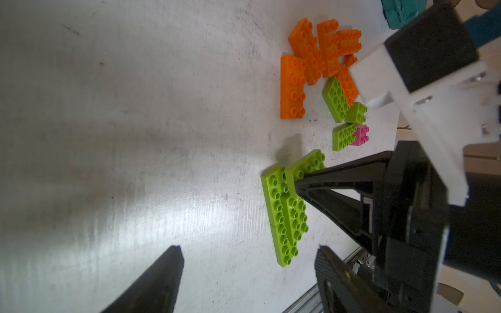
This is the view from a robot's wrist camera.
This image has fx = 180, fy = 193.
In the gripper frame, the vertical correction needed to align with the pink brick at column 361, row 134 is 2.3 centimetres down.
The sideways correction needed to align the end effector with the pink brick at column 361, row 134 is 20.3 centimetres right.
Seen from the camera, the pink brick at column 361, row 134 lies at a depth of 31.6 centimetres.
